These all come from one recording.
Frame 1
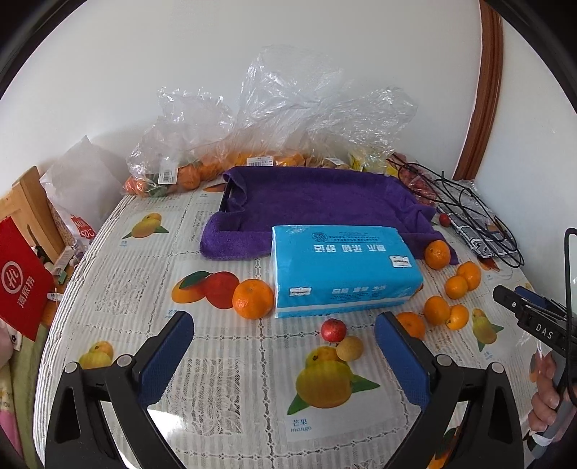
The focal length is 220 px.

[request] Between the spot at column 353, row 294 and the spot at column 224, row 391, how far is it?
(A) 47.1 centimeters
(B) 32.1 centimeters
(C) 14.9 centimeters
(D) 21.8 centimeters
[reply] C
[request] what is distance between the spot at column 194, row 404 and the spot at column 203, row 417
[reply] 1.4 centimeters
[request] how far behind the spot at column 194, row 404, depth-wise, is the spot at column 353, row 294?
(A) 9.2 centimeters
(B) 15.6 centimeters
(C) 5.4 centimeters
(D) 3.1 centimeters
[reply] C
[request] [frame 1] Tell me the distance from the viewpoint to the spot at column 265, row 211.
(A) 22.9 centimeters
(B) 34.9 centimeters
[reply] B
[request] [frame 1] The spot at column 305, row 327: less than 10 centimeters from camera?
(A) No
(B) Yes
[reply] A
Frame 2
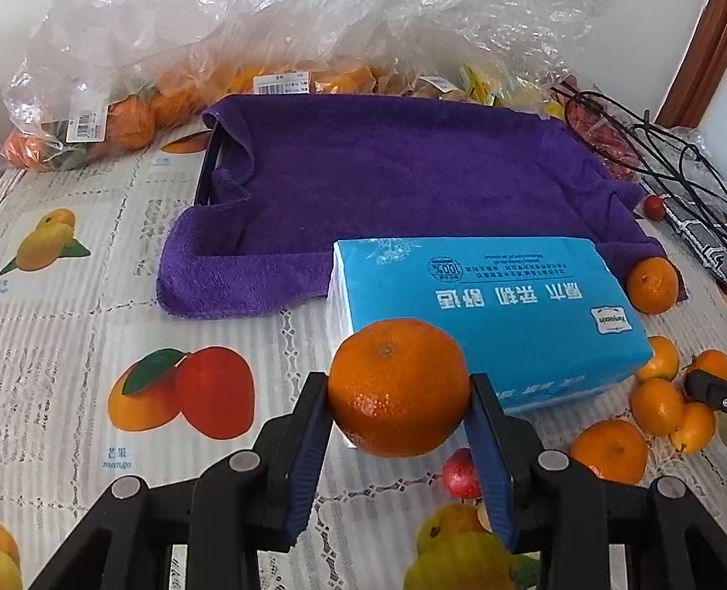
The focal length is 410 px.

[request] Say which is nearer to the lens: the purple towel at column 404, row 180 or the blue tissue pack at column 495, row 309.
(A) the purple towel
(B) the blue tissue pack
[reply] B
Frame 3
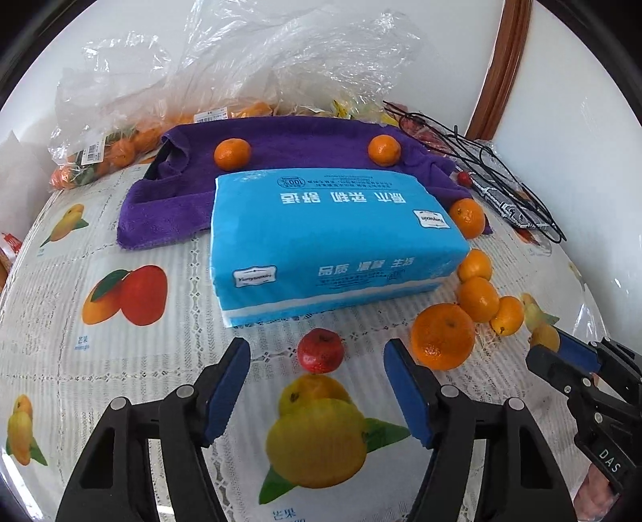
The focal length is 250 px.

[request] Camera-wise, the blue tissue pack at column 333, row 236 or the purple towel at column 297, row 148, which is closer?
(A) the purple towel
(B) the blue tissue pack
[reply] B
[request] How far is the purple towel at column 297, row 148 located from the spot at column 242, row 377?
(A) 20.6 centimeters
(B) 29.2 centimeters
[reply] B
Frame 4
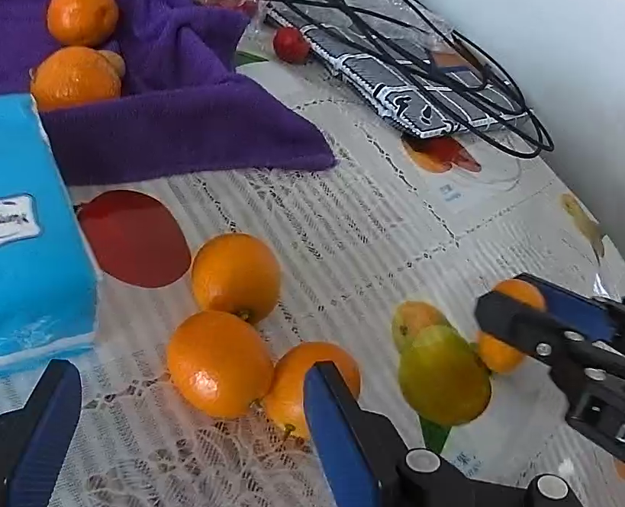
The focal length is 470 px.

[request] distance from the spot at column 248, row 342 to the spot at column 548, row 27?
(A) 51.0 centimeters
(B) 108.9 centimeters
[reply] A
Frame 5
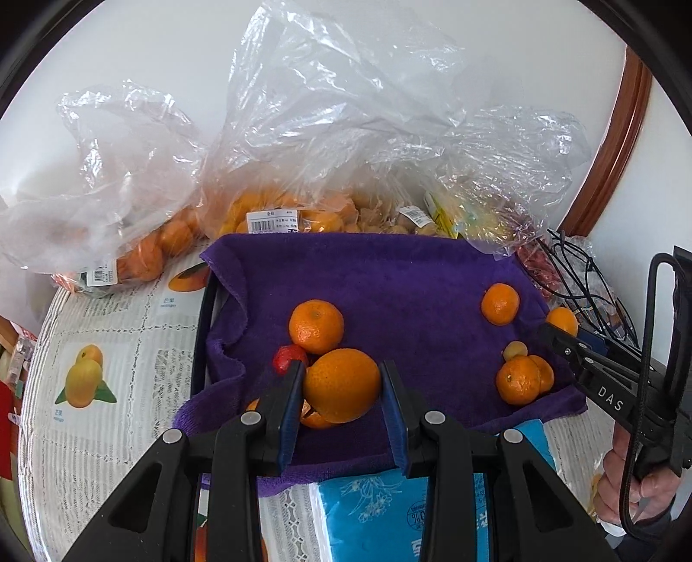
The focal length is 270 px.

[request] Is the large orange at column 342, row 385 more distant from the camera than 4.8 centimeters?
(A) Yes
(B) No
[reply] A
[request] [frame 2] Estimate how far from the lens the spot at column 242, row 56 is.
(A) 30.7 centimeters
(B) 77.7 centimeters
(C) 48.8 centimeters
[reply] A
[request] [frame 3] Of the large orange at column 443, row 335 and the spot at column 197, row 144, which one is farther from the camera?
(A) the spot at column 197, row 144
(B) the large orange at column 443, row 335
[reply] A
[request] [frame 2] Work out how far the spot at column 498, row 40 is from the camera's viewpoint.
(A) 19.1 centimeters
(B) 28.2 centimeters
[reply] B
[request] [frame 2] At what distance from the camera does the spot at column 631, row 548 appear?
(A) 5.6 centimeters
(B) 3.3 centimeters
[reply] A
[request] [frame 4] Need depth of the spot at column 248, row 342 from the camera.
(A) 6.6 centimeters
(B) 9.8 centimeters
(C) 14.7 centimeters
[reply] C
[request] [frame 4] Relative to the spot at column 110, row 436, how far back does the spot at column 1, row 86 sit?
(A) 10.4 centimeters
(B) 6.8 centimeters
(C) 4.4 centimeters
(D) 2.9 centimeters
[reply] B
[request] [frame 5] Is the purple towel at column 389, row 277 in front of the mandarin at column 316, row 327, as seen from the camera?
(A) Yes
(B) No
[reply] B
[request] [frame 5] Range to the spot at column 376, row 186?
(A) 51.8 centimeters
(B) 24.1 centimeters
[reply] B
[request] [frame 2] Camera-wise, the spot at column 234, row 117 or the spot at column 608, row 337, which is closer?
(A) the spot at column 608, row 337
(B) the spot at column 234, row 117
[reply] A
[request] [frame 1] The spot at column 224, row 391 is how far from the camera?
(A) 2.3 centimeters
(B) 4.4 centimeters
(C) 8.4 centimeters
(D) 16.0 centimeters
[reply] D
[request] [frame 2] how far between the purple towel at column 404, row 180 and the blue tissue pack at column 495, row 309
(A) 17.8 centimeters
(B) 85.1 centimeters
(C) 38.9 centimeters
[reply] A
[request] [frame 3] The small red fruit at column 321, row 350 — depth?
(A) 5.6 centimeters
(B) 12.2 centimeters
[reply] B
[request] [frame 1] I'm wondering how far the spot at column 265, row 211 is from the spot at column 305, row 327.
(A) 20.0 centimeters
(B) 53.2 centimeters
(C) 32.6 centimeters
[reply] A
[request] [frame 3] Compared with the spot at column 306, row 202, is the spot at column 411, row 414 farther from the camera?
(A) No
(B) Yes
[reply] A
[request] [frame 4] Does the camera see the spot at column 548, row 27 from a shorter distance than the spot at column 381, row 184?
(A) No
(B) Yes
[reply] A
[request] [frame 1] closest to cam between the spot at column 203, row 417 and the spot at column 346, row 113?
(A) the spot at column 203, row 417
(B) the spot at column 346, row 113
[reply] A
